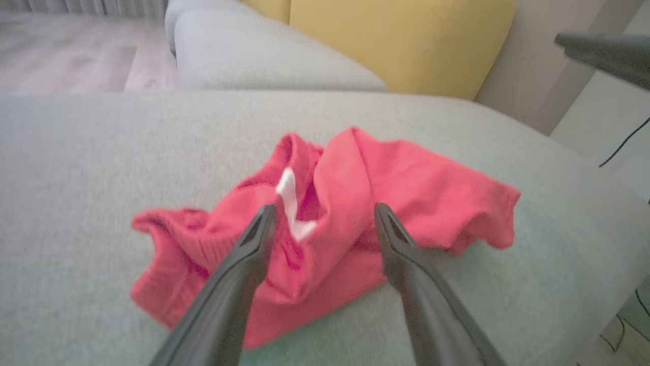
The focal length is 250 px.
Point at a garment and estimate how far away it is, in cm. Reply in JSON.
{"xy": [323, 184], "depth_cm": 14.4}
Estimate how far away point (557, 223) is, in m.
0.277
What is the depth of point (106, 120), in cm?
25.3
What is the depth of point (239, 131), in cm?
27.3
